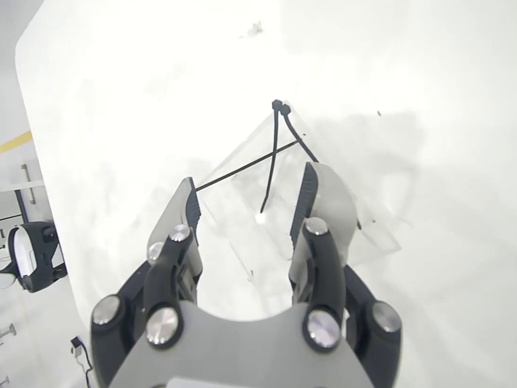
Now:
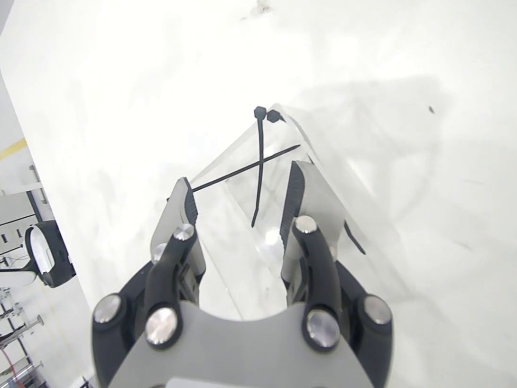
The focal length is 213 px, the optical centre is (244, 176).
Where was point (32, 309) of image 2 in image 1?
[4, 318]
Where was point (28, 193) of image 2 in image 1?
[16, 192]
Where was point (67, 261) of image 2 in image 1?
[50, 264]
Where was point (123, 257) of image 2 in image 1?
[116, 246]
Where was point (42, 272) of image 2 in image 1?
[22, 275]
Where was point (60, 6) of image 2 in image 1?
[84, 15]
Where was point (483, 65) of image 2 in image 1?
[411, 80]
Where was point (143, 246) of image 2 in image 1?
[138, 233]
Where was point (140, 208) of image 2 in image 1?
[139, 197]
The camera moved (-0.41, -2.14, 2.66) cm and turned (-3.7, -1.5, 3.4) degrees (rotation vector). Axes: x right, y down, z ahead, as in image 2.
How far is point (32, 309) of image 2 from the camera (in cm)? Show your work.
Match in image 1: (4, 318)
Lens distortion: small
Without the rotation = (4, 318) rotated by (3.7, 1.5, -3.4) degrees = (33, 308)
Shift in x = 33 - 32 = 1 px, too small to triangulate
Estimated depth: about 404.2 cm
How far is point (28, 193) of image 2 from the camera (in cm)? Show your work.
Match in image 1: (16, 192)
Lens distortion: small
Without the rotation = (16, 192) rotated by (3.7, 1.5, -3.4) degrees = (30, 191)
Shift in x = 30 - 28 = 2 px, too small to triangulate
Estimated depth: about 278.3 cm
